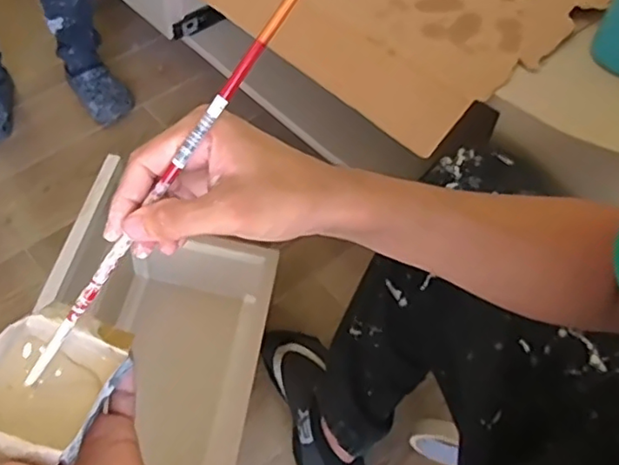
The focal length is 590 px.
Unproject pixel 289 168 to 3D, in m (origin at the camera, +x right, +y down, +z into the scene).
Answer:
(-0.013, -0.036, 0.326)

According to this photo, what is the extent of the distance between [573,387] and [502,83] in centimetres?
31.9

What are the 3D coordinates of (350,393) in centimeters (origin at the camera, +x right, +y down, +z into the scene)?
(4.8, 20.6, 79.1)

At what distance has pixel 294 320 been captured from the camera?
41.95 inches

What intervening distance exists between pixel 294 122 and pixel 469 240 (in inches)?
27.27

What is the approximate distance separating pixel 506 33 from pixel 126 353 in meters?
0.58

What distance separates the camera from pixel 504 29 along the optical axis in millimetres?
729

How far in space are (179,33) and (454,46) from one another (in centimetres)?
65.5

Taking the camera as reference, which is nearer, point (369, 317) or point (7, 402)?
point (7, 402)

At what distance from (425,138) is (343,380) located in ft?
1.08

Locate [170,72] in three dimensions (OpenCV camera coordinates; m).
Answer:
(-0.354, -0.406, 1.438)

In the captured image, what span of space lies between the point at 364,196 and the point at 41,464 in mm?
241

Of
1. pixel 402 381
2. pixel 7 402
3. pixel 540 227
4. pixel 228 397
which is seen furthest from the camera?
pixel 228 397

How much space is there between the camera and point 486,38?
71.6 centimetres

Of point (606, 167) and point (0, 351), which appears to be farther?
point (606, 167)

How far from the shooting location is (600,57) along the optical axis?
0.71 metres

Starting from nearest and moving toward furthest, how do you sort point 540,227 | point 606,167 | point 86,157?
point 540,227 → point 606,167 → point 86,157

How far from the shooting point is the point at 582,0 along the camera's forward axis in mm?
749

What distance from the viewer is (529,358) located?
0.60 metres

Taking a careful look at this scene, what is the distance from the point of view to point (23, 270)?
3.599 ft

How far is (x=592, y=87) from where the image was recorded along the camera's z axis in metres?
0.70

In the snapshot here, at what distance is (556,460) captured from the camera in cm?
54.5
